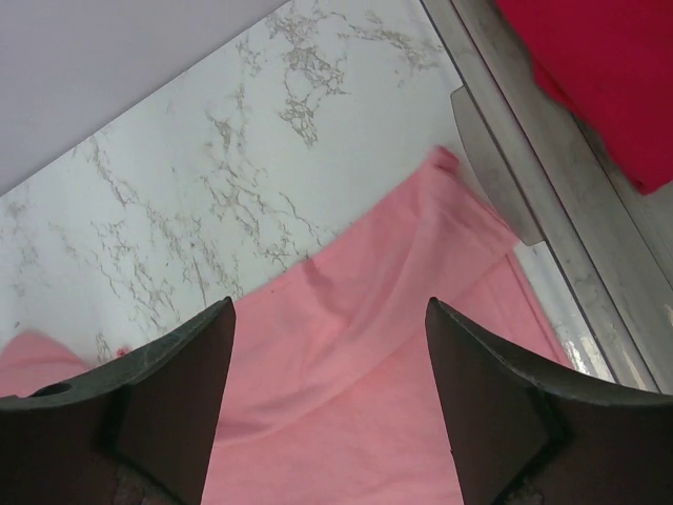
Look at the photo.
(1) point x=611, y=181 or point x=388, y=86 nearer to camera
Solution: point x=611, y=181
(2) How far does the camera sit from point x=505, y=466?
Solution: 8.2 cm
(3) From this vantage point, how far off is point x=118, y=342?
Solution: 43.2 cm
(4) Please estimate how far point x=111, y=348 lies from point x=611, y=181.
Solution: 47.4 cm
